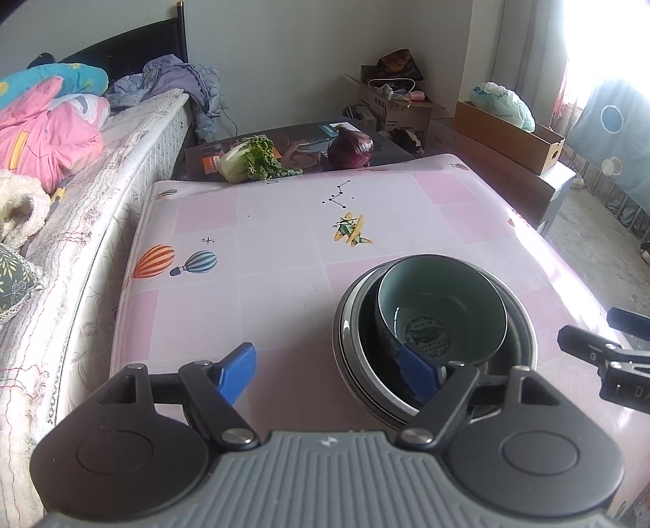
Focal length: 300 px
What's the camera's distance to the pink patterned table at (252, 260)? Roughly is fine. 37 centimeters.
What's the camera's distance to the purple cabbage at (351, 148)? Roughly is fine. 58 centimeters.
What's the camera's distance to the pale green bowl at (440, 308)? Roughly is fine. 28 centimeters.
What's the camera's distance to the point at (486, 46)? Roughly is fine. 103 centimeters.
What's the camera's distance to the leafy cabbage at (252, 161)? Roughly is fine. 54 centimeters.
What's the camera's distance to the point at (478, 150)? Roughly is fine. 92 centimeters.
